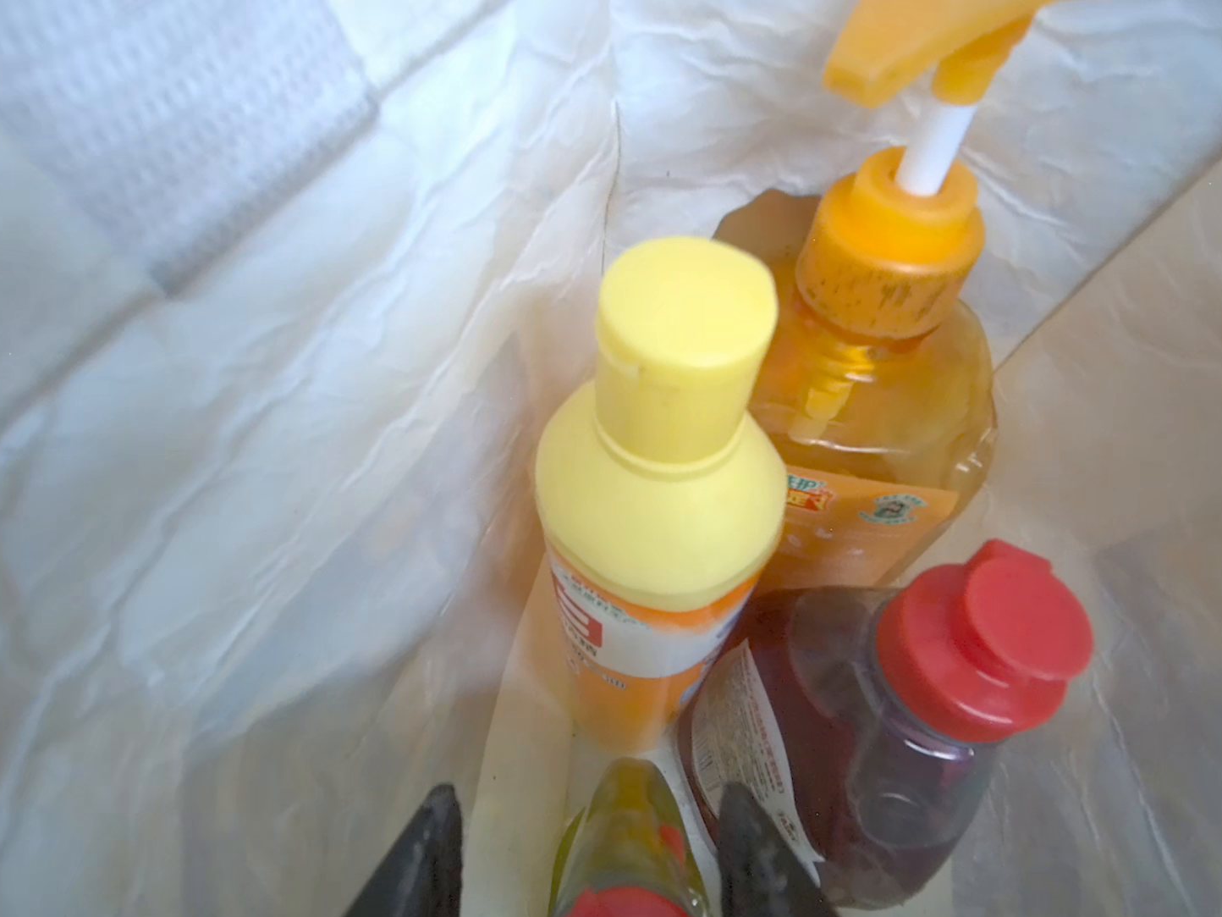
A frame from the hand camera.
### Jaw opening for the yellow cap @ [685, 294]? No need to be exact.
2 centimeters

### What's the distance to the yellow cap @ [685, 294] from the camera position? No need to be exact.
8 centimeters

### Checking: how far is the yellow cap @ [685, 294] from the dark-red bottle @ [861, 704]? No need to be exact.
9 centimeters

